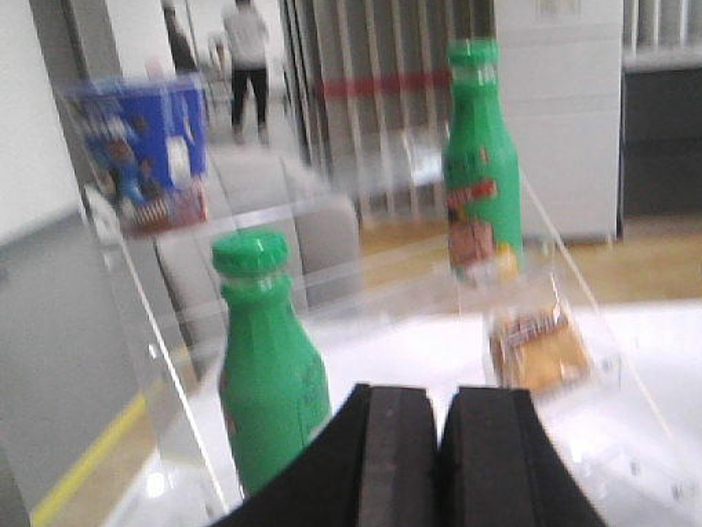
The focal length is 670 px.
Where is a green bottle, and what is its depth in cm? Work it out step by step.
Pixel: (273, 381)
Edge pixels: (224, 367), (314, 347)
Apparent span = sqrt((314 - 224)**2 + (367 - 347)**2) = 92 px
Actual span ~ 5.4 cm
Distance = focal length * actual span / apparent span = 670 * 5.4 / 92 = 39.3 cm
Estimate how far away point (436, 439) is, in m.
0.102
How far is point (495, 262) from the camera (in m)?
0.573
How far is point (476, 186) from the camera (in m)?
0.544
